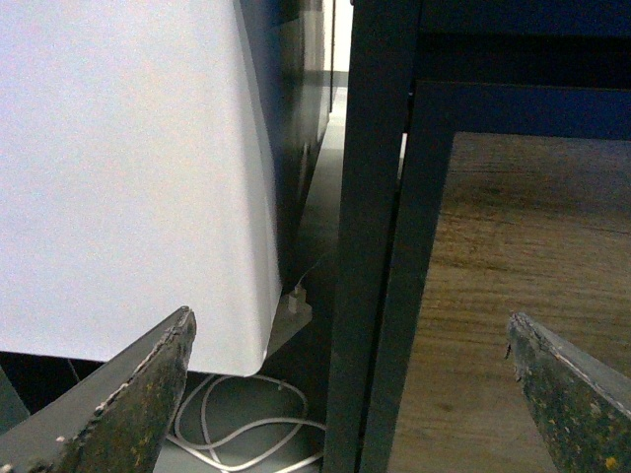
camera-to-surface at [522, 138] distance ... 243 mm
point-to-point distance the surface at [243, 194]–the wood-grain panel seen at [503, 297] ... 218 mm
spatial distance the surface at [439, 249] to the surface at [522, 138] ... 95 mm
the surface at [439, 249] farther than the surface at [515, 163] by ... 42 mm
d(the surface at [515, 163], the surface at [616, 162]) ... 61 mm
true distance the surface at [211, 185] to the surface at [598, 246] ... 275 mm
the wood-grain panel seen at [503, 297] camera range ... 312 mm
